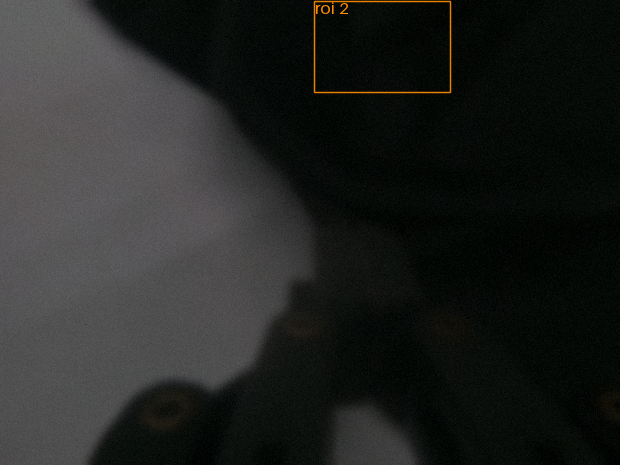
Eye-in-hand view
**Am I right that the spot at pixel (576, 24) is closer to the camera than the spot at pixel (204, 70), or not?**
No

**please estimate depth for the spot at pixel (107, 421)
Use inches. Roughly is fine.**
About 4 inches

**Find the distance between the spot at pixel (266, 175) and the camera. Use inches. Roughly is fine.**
About 5 inches

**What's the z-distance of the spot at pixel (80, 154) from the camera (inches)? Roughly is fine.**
About 5 inches

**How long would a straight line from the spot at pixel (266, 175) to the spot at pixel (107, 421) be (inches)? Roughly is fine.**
About 3 inches

